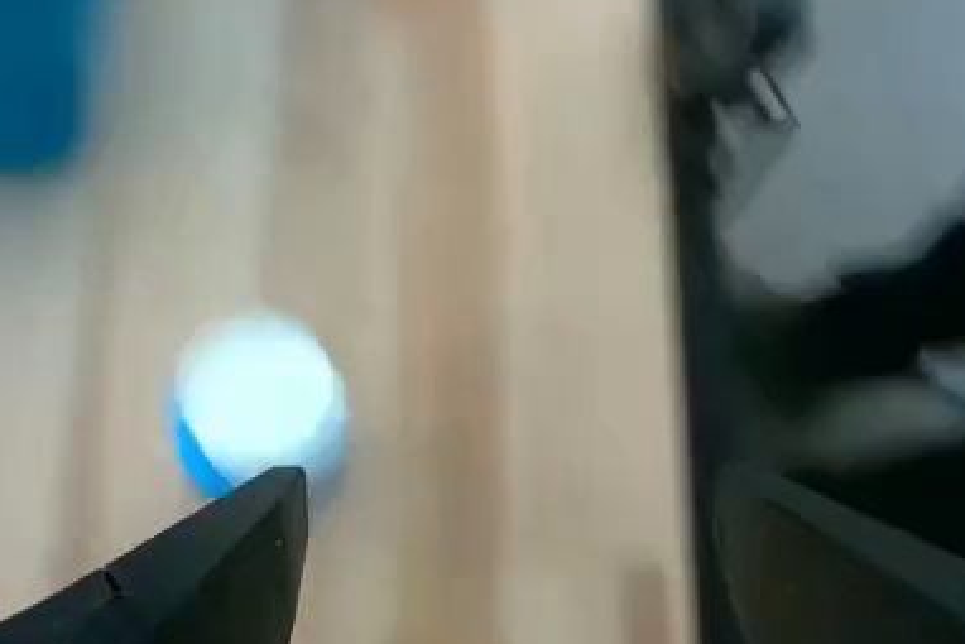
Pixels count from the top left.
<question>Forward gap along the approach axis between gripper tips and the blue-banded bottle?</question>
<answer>0.034 metres</answer>
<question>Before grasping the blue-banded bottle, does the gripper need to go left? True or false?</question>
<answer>True</answer>
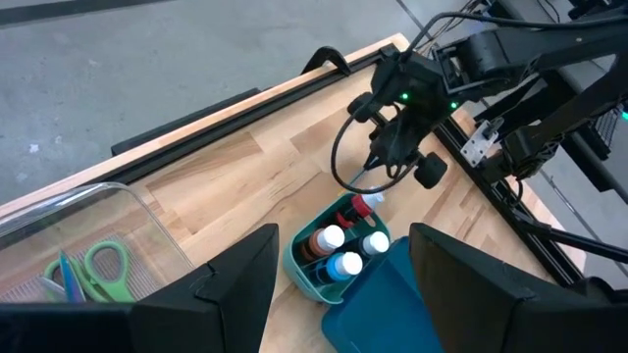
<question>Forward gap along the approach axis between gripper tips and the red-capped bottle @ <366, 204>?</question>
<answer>0.320 metres</answer>
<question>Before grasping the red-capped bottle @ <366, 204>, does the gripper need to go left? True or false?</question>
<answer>False</answer>
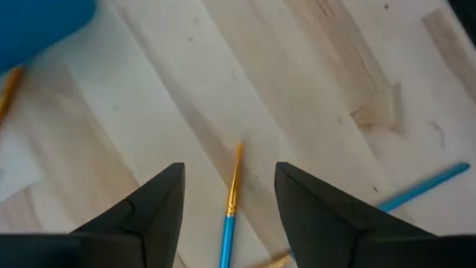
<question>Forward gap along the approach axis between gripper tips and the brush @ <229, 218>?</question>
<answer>0.048 metres</answer>
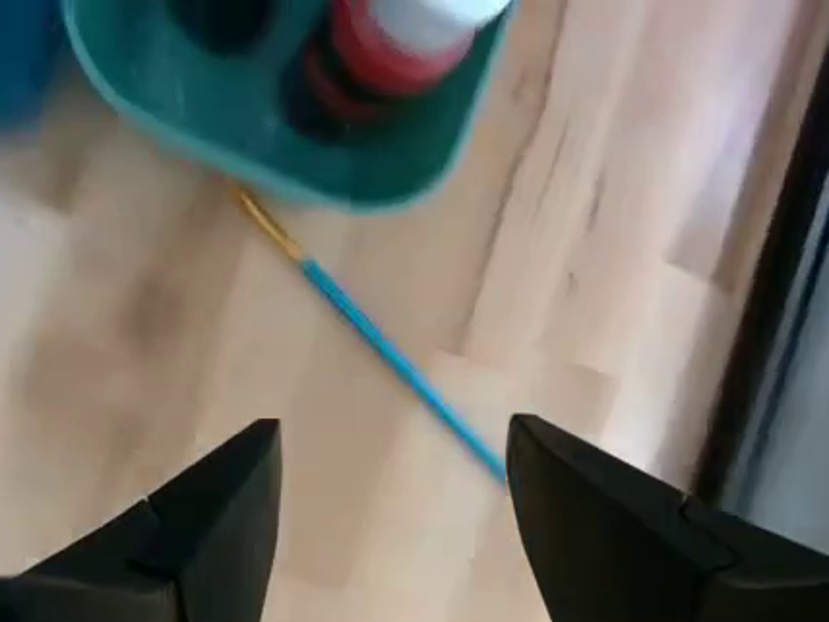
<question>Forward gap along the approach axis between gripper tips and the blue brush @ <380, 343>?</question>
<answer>0.123 metres</answer>
